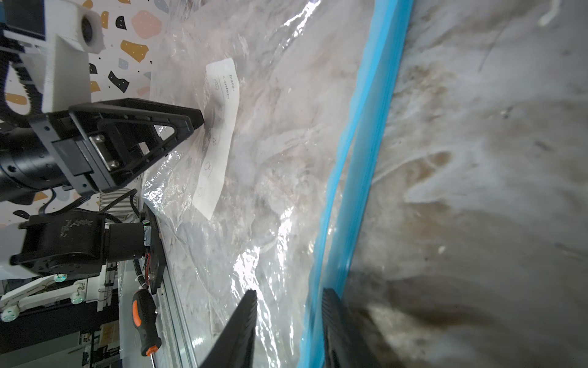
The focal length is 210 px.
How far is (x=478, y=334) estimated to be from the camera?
0.064 m

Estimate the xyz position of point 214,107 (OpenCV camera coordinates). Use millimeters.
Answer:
(-84, -77, 230)

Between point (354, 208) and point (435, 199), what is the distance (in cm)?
3.2

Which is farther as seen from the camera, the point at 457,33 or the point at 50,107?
the point at 50,107

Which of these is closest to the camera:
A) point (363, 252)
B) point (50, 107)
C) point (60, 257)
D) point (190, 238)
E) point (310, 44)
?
point (363, 252)

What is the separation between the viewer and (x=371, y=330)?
3.45 inches

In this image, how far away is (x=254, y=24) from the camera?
0.178m

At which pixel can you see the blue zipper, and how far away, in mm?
[359, 143], 97 mm

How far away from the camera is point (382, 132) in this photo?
0.295 feet

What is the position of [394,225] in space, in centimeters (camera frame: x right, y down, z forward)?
(4.3, 1.7, 8.4)

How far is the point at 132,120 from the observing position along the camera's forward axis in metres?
0.170

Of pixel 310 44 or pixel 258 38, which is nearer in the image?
pixel 310 44

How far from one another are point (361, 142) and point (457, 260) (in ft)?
0.180

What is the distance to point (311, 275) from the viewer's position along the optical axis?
0.113 meters

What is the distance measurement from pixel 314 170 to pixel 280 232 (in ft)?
0.148

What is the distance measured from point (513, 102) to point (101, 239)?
0.477 m

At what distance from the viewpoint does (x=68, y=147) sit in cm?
15.9

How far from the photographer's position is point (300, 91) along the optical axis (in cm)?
13.0
